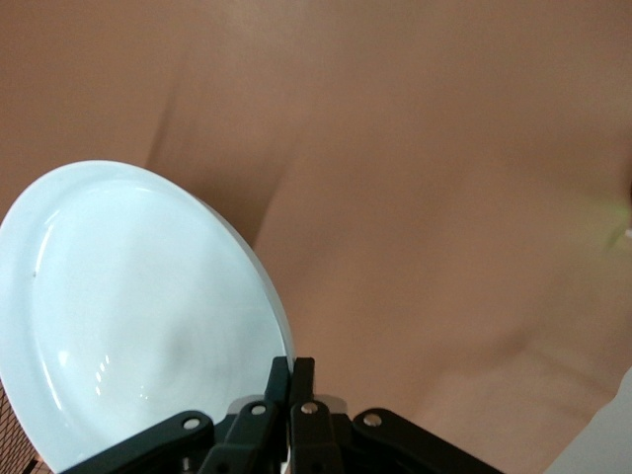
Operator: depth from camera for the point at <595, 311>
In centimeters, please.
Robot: 65.3 centimeters
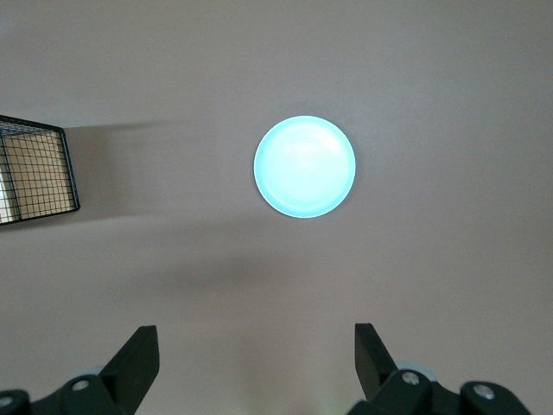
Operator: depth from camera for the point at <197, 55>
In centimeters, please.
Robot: 60.4 centimeters
